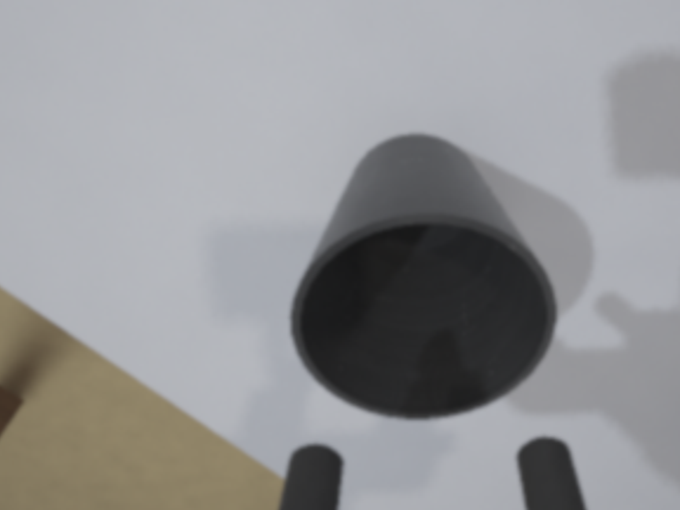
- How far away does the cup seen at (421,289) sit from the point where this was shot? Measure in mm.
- approx. 254 millimetres
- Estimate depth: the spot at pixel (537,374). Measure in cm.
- approx. 31.5 centimetres
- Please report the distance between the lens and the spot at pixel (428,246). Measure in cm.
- approx. 27.1 centimetres
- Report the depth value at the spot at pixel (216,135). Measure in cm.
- approx. 25.5 centimetres
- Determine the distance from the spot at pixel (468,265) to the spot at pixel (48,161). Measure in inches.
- approx. 7.1 inches
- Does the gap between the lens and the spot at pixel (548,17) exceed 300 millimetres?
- no
